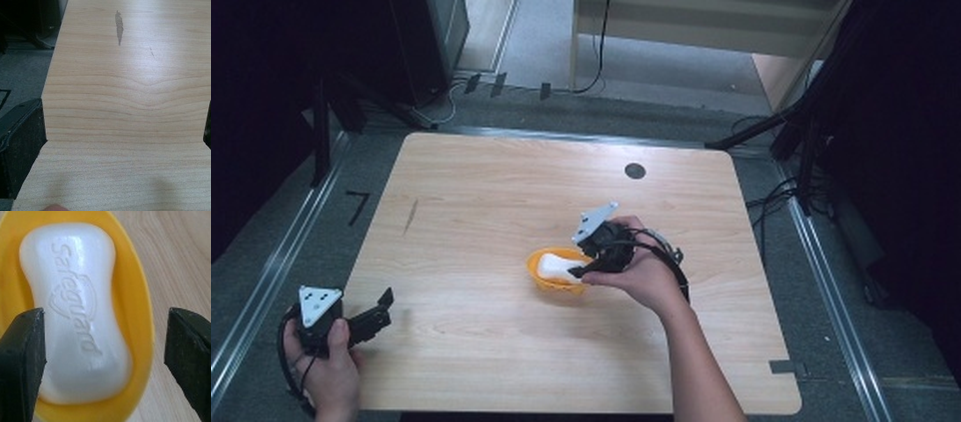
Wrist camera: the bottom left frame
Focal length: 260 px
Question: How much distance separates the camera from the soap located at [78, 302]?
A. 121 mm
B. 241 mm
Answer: A. 121 mm

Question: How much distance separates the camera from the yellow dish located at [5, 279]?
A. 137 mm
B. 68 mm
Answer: A. 137 mm

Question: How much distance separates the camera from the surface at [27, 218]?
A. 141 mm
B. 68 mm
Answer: A. 141 mm

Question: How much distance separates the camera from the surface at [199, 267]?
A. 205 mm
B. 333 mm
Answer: A. 205 mm

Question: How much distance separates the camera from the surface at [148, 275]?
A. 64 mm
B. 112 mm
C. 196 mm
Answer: C. 196 mm

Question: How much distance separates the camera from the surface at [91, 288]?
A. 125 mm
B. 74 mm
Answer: A. 125 mm

